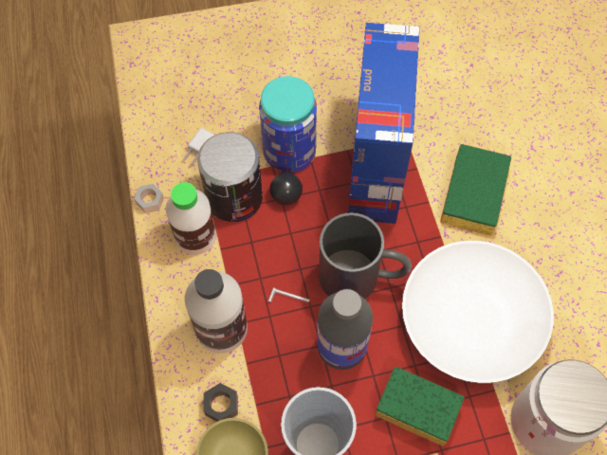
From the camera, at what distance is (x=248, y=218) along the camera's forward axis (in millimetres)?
1117

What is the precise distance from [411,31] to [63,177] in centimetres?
107.6

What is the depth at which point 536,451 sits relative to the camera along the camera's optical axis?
976mm

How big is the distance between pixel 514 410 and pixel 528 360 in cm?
6.1

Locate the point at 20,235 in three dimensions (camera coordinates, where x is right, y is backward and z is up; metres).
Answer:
(-0.589, -1.795, -0.017)

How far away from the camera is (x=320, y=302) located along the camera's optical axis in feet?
3.519

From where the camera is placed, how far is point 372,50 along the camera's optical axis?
3.237 ft

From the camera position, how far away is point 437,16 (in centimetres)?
126.3

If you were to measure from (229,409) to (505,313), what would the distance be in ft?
1.164

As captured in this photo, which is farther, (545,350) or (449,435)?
(545,350)

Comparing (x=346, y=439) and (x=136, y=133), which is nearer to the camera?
(x=346, y=439)

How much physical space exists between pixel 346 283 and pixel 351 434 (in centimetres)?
18.9

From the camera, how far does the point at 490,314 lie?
1061 millimetres

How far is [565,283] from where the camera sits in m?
1.083

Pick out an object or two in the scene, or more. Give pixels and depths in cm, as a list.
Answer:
- sponge (476, 190): 110.3 cm

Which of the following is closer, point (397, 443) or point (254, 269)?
point (397, 443)

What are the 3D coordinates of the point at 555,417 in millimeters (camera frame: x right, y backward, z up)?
(260, -890, -196)

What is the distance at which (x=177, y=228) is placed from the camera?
40.86 inches
